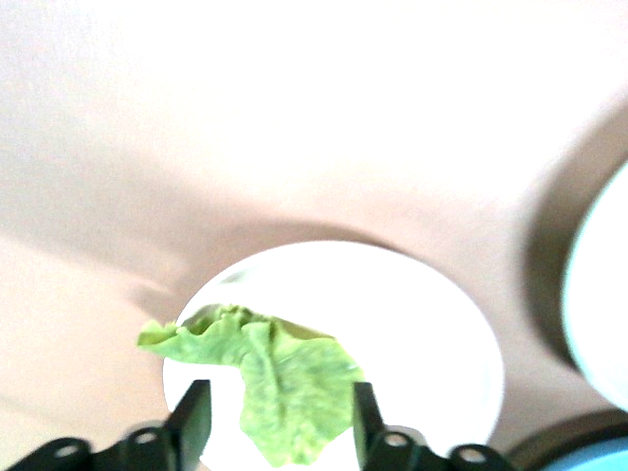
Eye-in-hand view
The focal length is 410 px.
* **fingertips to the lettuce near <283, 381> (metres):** 0.084
